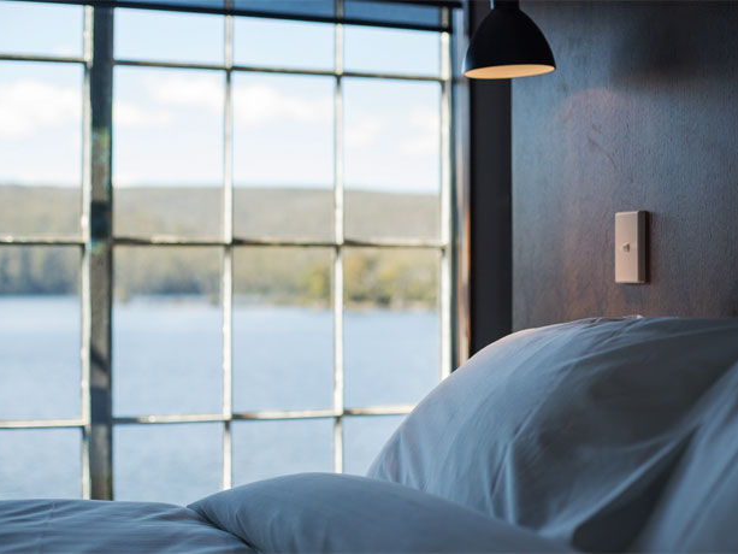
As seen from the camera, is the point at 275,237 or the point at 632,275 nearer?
the point at 632,275

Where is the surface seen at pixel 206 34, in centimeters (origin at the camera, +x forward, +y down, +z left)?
(1422, -419, 281)

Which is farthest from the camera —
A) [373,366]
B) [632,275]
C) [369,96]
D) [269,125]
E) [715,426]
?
[373,366]

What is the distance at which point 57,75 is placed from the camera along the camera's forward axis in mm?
26961

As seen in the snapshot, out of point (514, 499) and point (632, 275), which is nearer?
point (514, 499)

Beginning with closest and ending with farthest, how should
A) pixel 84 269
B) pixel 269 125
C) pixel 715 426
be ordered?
pixel 715 426
pixel 84 269
pixel 269 125

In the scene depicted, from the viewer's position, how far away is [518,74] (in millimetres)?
1644

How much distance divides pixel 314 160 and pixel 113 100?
1506cm

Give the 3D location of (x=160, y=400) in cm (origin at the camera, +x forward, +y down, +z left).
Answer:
(2881, 432, 729)

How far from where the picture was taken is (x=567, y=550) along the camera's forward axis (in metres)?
0.74

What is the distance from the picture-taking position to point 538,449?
0.92 m

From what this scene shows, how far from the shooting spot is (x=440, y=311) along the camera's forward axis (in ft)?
8.52

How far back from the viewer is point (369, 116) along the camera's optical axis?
59.8ft

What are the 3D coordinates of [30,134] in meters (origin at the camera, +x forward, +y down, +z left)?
(17.07, -2.96, 7.02)

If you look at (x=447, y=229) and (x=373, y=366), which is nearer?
(x=447, y=229)

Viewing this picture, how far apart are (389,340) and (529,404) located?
104ft

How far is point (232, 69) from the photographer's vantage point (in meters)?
2.40

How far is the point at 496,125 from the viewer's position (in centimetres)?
247

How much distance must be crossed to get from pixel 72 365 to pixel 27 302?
2.84 meters

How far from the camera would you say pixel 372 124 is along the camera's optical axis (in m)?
15.8

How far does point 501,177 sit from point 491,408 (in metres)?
1.53

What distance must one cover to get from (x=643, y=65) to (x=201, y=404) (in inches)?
1081

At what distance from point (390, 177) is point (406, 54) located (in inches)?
307
